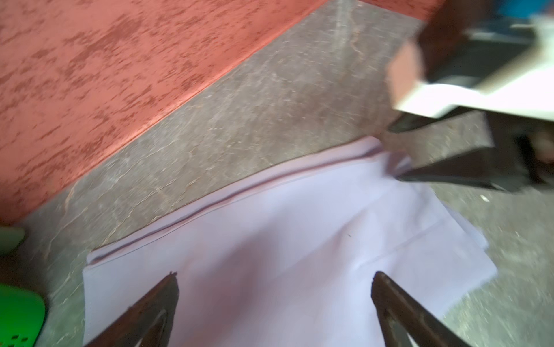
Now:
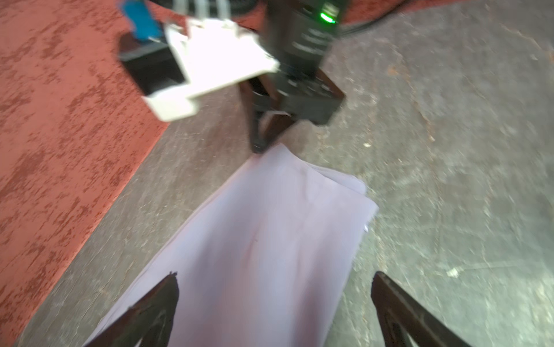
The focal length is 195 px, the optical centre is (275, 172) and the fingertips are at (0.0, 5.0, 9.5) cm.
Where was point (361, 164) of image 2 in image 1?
[472, 214]
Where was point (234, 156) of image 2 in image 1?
[327, 129]
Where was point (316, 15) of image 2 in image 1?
out of view
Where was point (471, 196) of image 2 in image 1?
out of view
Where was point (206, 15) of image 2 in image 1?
out of view
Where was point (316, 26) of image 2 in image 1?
out of view
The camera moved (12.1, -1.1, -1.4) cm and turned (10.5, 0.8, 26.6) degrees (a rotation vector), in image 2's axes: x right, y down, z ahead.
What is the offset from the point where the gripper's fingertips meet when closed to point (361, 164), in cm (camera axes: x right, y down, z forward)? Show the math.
In image 1: (472, 214)
Lens distortion: small
Corrected for the turn = (472, 214) rotated by (-10.5, -0.8, -26.6) degrees = (475, 156)
Shift in x = 475 − 361 = 114 px
Pixels from centre = 475 − 275 = 200 px
Depth = (focal length × move right − pixels from centre × move ahead) ÷ shift = (195 × 12.1 − 200 × (-1.4)) ÷ 114 = (2359.5 − (-280)) ÷ 114 = 2639.5 ÷ 114 = 23.2 cm
Right of the camera ≈ 10.4 cm
Down from the camera ≈ -0.9 cm
From the fingertips = (right, down, depth) − fingertips = (10.4, -0.9, 23.2) − (0.0, 5.0, 9.5) = (10.4, -5.9, 13.7) cm
If I closed now, would that point be between the fingertips? no
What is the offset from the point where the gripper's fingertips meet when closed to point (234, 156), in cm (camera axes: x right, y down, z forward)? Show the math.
In image 1: (327, 129)
Lens distortion: small
Corrected for the turn = (327, 129) rotated by (-10.5, -0.8, -26.6) degrees = (307, 147)
Shift in x = 307 − 234 = 73 px
Pixels from centre = 307 − 275 = 32 px
Depth = (focal length × move right − pixels from centre × move ahead) ÷ shift = (195 × 12.1 − 32 × (-1.4)) ÷ 73 = (2359.5 − (-44.8)) ÷ 73 = 2404.3 ÷ 73 = 32.9 cm
Right of the camera ≈ -6.9 cm
Down from the camera ≈ -2.5 cm
From the fingertips = (right, down, depth) − fingertips = (-6.9, -2.5, 32.9) − (0.0, 5.0, 9.5) = (-6.9, -7.5, 23.4) cm
If I closed now, would that point be between the fingertips? no
